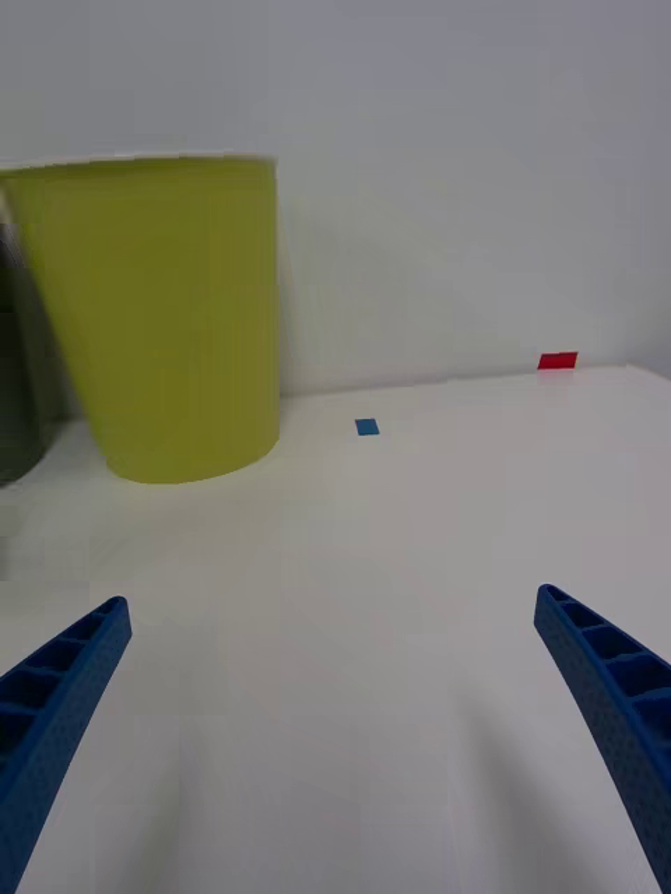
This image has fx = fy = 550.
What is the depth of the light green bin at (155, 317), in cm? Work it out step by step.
Real span ≈ 22.9 cm
Edges: (137, 160), (152, 482)
Span in pixels = √((152 - 137)² + (482 - 160)²) = 322 px
Distance from the camera = focal length · real span / span in pixels = 550 · 22.9 / 322 = 39.1 cm
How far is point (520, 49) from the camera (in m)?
0.474
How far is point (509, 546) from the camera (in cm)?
33.4
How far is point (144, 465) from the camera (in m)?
0.428
